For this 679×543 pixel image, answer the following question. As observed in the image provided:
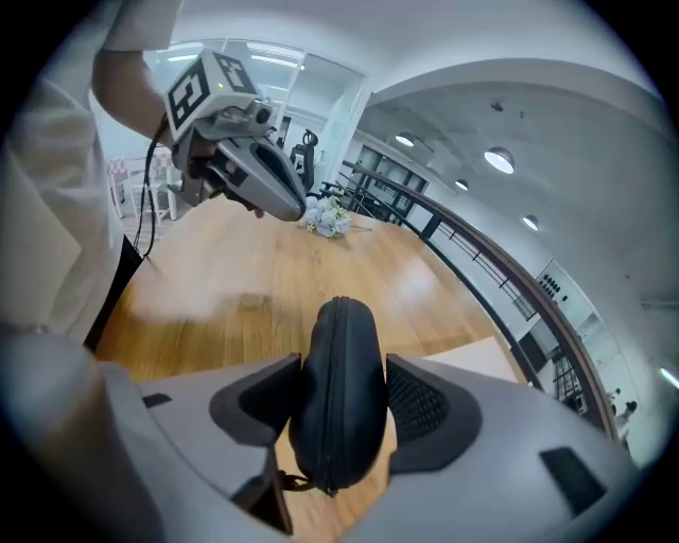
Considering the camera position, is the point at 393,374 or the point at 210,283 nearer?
the point at 393,374

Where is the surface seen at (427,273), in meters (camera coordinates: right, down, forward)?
(0.302, -0.010, 0.536)

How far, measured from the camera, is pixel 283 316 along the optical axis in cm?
22.8

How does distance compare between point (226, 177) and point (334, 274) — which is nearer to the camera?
point (226, 177)

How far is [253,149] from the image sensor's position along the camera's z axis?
0.122 meters

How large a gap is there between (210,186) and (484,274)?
20.509 feet

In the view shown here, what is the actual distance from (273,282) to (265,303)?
47mm

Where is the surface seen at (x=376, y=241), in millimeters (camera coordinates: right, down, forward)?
(121, -126, 567)

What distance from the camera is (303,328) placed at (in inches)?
8.95

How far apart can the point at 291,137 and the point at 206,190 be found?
15.564 ft

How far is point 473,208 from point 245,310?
6605 millimetres

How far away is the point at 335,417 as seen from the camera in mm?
73

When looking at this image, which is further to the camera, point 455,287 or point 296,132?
point 296,132

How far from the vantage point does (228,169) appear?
10.9 cm

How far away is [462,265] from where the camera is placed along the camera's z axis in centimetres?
484.7

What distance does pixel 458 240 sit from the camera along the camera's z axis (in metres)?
4.957

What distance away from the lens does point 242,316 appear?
7.97 inches
